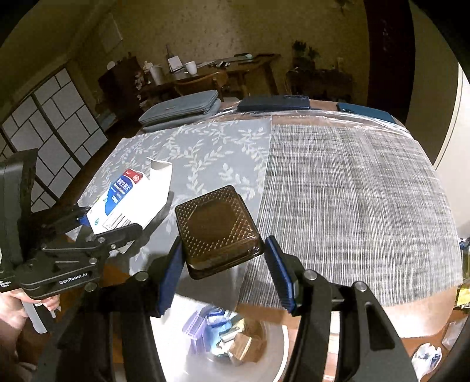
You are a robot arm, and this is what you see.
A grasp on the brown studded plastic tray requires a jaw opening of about 4.6 cm.
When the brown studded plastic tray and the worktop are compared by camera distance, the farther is the worktop.
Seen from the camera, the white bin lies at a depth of 10.8 cm.
